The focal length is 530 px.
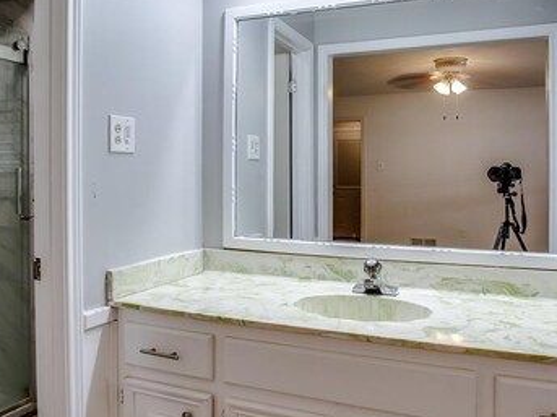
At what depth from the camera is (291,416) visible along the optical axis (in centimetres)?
144

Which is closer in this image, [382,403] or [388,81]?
[382,403]

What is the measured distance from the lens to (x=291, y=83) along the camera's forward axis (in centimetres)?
211

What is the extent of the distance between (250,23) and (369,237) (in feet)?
3.14

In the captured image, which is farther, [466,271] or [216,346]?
[466,271]

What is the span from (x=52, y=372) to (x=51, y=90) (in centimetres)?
81

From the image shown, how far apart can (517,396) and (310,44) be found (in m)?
1.39

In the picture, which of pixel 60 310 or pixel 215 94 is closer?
pixel 60 310

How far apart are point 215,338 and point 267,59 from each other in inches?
44.9

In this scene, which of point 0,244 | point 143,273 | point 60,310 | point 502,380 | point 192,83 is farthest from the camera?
point 0,244

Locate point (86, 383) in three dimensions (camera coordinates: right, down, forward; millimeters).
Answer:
(-573, 523, 1562)

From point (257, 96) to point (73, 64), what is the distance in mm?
824

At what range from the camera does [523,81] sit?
1.79 m

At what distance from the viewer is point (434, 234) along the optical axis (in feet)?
6.25

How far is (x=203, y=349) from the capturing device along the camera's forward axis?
60.2 inches

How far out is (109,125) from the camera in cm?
163

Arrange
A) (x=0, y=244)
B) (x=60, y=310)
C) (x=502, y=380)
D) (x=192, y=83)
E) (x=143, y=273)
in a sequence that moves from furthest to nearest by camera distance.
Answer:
(x=0, y=244) > (x=192, y=83) > (x=143, y=273) > (x=60, y=310) > (x=502, y=380)

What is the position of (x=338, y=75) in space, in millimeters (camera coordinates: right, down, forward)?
(221, -498, 2015)

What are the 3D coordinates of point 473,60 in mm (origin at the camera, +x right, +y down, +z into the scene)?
(653, -499, 1846)

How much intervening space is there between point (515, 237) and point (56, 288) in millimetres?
1452

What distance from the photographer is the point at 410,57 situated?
191 cm

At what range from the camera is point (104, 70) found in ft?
5.28

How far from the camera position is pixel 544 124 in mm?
1771
